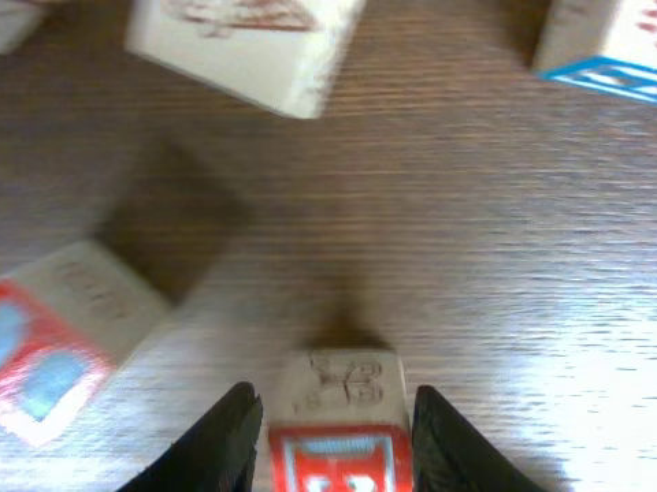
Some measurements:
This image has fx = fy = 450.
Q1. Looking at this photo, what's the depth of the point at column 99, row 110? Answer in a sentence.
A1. It's about 10.7 cm away.

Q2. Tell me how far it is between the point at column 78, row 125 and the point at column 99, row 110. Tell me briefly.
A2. Roughly 0.7 cm in a straight line.

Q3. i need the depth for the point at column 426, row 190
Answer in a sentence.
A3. It's about 10.5 cm away.

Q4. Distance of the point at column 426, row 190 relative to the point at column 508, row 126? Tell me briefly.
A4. Approximately 2.3 cm.

